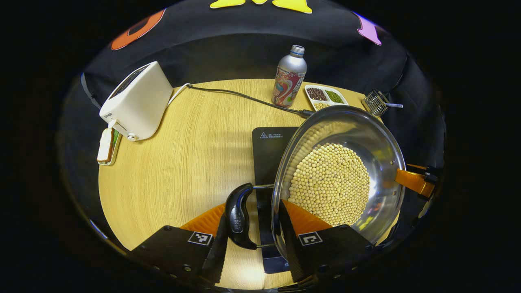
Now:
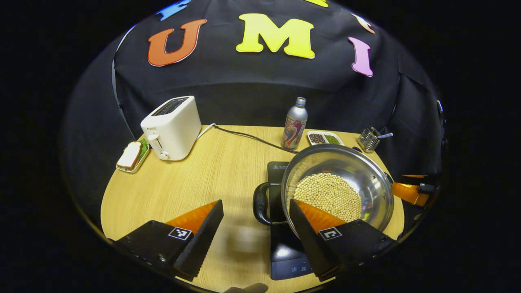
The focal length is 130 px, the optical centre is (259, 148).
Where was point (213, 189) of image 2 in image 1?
[189, 169]
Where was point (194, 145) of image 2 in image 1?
[165, 115]
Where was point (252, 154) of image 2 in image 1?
[234, 115]
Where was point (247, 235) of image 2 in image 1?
hidden
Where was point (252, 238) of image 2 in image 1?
hidden
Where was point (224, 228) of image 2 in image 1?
hidden
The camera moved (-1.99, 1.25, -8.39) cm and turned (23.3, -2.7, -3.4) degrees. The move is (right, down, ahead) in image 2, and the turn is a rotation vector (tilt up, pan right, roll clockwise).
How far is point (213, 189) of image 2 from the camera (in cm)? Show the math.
Same point in image 1: (189, 169)
Lens distortion: too large to triangulate
Estimated depth ≈ 26.4 cm
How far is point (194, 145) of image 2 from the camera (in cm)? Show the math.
Same point in image 1: (165, 115)
Lens distortion: too large to triangulate
Estimated depth ≈ 38.2 cm
